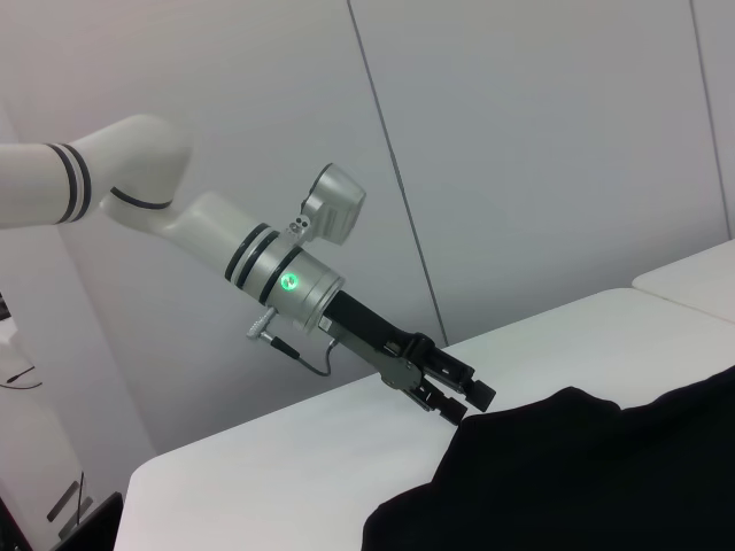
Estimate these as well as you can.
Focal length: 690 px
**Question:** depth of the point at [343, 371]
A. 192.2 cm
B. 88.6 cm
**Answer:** B

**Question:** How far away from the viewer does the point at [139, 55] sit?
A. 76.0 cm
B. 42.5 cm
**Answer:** A

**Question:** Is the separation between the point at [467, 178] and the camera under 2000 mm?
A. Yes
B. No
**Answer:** A

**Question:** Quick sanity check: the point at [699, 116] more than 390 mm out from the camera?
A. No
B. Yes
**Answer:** B

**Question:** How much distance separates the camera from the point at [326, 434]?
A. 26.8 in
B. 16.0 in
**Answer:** A

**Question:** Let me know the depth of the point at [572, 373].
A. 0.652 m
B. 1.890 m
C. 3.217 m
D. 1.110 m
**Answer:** A

